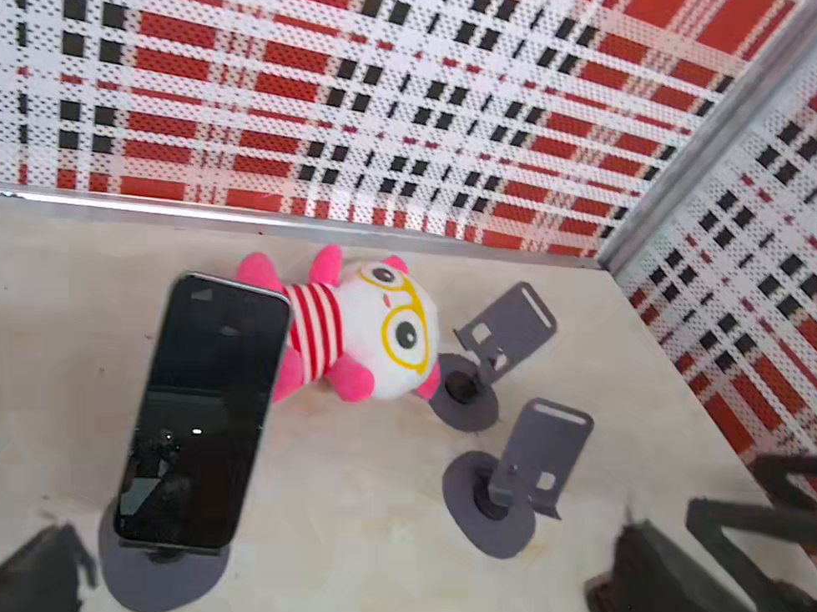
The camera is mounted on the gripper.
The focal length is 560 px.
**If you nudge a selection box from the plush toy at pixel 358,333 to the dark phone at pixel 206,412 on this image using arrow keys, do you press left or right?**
left

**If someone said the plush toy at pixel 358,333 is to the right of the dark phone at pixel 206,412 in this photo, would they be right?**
yes

